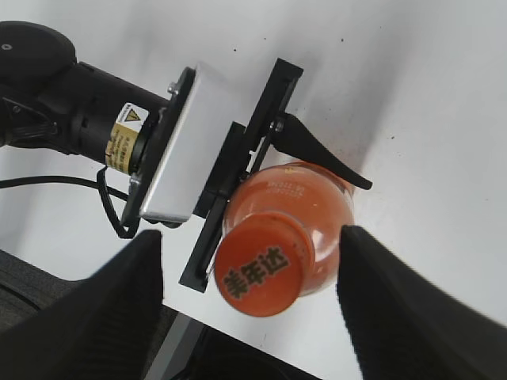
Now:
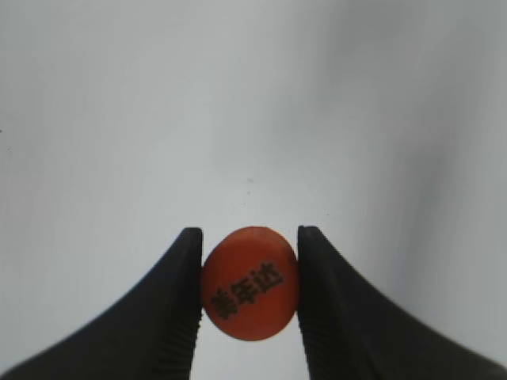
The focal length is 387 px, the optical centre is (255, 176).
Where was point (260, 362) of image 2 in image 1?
out of view
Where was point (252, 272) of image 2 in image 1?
moved
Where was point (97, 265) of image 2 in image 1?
[425, 252]
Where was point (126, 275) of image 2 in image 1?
[453, 265]
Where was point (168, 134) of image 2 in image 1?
out of view
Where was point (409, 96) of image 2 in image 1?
out of view
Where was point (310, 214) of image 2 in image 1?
out of view
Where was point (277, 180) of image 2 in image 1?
out of view
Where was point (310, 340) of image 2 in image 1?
on the gripper
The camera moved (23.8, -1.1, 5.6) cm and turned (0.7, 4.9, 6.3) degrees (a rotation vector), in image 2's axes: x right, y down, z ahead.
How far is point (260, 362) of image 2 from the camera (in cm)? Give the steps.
Same point in image 1: out of view, so can't triangulate
Depth ≈ 27.2 cm
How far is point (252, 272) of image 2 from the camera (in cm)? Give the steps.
Same point in image 1: it moved, so can't triangulate
Depth ≈ 10.4 cm
